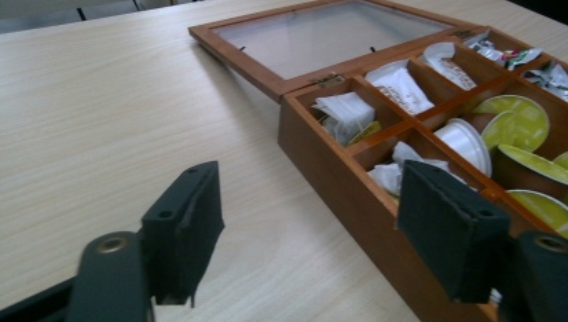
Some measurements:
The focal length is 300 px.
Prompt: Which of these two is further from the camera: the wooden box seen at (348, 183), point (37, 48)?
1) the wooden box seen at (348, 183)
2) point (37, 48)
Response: 2

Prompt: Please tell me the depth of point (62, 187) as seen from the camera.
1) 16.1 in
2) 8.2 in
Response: 2

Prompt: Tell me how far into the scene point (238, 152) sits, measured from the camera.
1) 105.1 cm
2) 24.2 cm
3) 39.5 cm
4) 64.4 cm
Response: 2

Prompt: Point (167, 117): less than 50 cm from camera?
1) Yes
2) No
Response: 1

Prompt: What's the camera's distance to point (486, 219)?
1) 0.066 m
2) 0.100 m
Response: 1

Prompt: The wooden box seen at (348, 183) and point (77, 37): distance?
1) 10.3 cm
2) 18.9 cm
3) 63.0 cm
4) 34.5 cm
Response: 4

